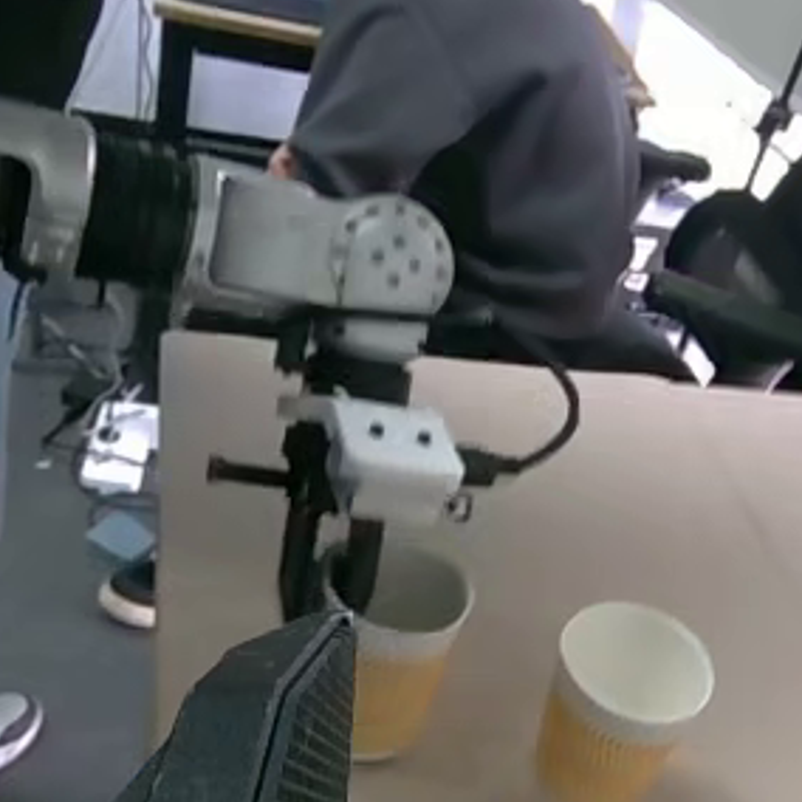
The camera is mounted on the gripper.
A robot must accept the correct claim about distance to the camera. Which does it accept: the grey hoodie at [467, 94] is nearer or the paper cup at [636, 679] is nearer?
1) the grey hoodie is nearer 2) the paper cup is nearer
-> 2
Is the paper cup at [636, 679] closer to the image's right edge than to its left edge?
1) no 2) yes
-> 2
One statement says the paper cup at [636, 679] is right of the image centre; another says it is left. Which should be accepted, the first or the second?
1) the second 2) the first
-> 2
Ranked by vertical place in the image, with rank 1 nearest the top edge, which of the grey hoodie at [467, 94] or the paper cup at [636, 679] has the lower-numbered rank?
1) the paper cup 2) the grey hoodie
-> 2
